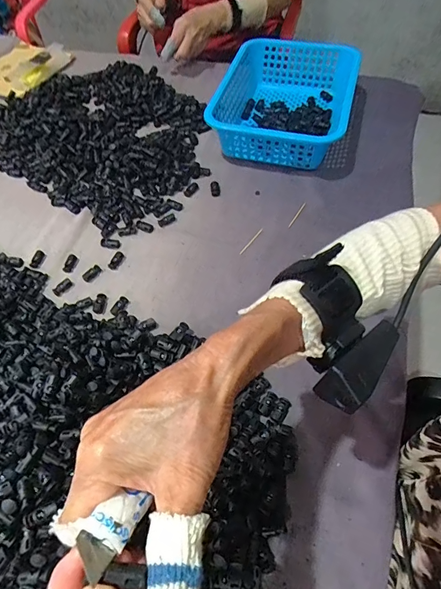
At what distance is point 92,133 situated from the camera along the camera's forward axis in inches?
27.26

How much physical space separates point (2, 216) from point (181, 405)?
0.578 metres

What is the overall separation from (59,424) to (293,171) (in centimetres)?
52.4

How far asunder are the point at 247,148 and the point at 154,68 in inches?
14.71

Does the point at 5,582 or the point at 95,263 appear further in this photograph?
the point at 95,263

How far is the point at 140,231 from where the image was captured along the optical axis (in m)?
0.595

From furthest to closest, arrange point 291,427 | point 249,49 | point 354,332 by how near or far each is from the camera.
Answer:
point 249,49 > point 291,427 > point 354,332

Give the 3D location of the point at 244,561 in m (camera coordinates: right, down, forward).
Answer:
(0.021, 0.231, 0.333)

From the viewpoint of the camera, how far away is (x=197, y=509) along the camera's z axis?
6.83 inches

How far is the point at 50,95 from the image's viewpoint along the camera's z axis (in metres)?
0.791

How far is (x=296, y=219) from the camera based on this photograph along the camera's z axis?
60.4cm

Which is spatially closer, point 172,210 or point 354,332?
point 354,332

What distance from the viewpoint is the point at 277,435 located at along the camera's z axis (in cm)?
40.7

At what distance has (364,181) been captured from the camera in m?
0.686

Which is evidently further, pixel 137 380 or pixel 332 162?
pixel 332 162

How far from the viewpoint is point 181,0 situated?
986 millimetres

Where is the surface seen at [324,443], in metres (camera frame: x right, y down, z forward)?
(0.110, 0.158, 0.410)

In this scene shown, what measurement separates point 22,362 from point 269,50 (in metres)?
0.714

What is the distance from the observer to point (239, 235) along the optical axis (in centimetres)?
59.1

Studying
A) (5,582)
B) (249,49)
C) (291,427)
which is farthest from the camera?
(249,49)

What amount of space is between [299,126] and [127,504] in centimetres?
68.5

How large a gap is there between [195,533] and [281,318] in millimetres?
120

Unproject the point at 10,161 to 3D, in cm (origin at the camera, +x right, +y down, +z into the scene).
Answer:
(-37.5, -23.8, 69.8)
